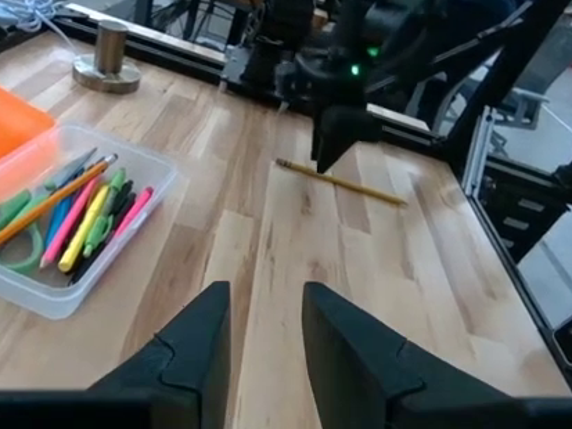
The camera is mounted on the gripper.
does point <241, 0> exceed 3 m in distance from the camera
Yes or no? No
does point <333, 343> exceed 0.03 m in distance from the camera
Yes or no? Yes
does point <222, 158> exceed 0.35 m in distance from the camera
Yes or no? Yes
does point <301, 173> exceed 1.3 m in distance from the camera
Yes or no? No
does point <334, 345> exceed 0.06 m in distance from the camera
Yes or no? Yes
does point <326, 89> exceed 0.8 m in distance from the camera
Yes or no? No
